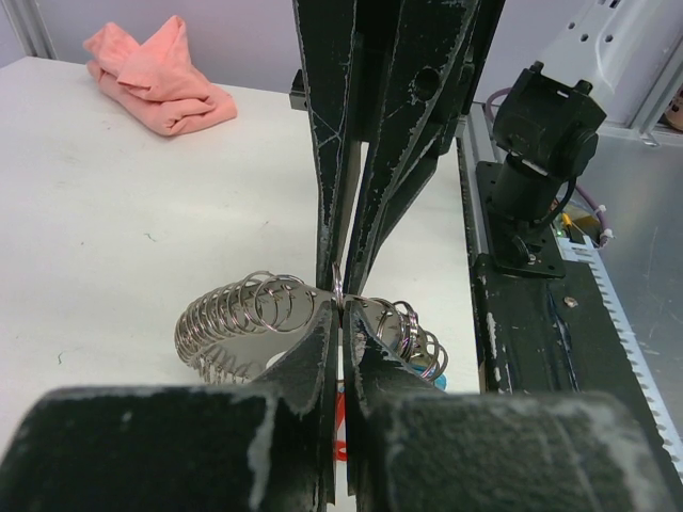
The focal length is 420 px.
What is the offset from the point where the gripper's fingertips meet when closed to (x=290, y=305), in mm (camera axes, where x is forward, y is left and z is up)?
(4, 19, 1)

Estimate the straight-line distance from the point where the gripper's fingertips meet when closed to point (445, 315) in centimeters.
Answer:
23.0

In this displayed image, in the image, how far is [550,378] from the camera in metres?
0.32

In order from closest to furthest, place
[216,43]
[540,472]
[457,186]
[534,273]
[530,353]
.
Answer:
[540,472], [530,353], [534,273], [457,186], [216,43]

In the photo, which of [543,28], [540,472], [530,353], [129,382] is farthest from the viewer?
[543,28]

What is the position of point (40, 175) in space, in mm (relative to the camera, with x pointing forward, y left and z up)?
(451, 337, 87)

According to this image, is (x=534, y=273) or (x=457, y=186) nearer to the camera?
(x=534, y=273)

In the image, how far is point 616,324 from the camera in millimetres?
364

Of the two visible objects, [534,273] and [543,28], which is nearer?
[534,273]

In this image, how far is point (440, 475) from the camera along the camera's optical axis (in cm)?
2.9

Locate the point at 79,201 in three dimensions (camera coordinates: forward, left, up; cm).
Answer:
(42.5, 27.7, 5.6)

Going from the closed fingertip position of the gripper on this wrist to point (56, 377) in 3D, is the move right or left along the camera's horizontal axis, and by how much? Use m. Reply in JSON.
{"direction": "left", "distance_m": 0.201}

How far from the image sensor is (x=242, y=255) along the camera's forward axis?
38.9 cm

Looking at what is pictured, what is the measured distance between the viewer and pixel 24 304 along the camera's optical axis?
32.8 cm

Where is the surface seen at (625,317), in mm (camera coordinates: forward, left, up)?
(373, -251, -56)

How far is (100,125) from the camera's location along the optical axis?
53.7 cm

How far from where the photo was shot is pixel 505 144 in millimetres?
397

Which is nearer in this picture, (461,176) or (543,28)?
(461,176)

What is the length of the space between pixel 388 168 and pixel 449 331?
24.2cm

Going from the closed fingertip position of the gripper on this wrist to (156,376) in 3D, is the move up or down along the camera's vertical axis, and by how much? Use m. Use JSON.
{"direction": "down", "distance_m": 0.067}

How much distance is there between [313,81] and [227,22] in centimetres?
62.9

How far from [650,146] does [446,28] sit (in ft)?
2.25

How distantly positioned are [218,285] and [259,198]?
128mm

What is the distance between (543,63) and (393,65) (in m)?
0.30

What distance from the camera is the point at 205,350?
0.18 meters

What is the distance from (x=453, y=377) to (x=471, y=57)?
235 millimetres

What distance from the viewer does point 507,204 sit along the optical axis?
0.43 meters
